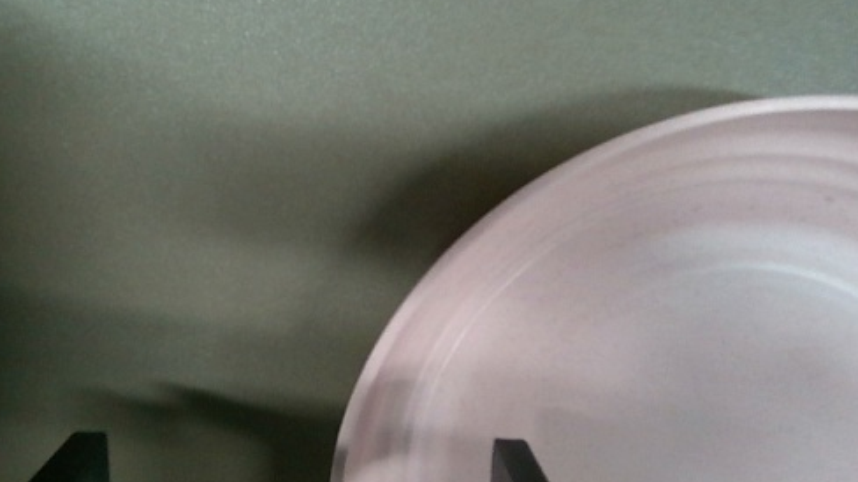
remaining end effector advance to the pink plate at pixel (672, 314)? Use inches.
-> 0.3 in
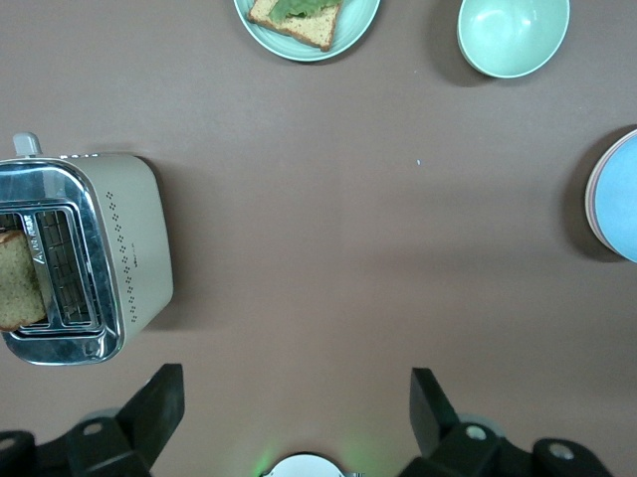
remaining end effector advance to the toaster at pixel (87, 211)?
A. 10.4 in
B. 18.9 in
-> A
